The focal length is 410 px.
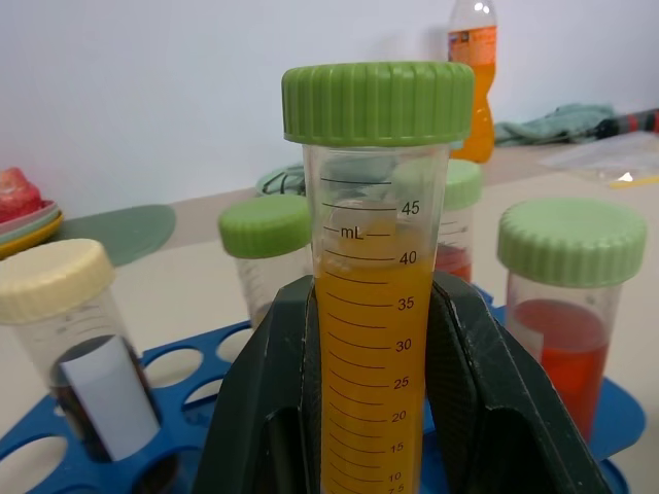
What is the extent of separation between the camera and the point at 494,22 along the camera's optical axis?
52.7 cm

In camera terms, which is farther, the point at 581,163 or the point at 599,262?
the point at 581,163

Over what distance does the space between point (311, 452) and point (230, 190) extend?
0.576m

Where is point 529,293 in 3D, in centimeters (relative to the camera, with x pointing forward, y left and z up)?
(11.0, -5.4, -1.2)

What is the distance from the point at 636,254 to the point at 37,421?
216 millimetres

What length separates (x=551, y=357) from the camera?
0.114 metres

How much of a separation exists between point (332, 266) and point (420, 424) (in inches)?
1.85

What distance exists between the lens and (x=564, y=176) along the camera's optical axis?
483 millimetres

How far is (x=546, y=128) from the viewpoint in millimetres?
623

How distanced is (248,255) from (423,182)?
82mm

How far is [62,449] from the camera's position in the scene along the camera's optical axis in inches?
6.70

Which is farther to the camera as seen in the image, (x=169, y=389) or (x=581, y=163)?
(x=581, y=163)

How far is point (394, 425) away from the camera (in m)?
0.090

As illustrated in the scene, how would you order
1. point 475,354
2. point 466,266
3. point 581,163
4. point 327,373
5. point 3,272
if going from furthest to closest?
point 581,163 > point 466,266 > point 3,272 > point 327,373 > point 475,354

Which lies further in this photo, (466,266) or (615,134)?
(615,134)

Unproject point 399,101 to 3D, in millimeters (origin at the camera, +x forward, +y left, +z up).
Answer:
(62, -11, 23)

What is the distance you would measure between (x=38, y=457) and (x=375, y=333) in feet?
0.558

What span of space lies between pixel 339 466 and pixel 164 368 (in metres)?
0.138

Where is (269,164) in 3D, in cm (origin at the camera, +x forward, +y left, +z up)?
(60.6, 9.1, 12.6)

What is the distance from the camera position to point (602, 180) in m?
0.451

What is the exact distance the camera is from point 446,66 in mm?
64

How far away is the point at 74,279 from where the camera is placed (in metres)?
0.120

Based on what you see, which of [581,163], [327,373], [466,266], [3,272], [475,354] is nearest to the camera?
[475,354]
